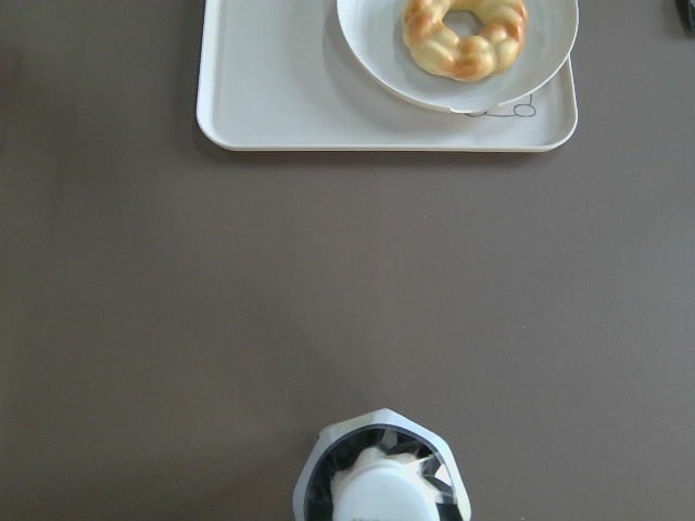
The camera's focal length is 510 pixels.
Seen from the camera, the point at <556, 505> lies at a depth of thirty-four centimetres.
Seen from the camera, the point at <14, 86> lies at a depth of forty-two centimetres.
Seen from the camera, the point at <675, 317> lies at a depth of thirty-eight centimetres.
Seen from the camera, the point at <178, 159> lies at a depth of forty centimetres.
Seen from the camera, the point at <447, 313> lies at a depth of thirty-seven centimetres.
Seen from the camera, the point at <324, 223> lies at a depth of thirty-nine centimetres.
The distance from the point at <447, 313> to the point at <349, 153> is fifteen centimetres.
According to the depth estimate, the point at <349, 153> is forty-one centimetres from the camera.
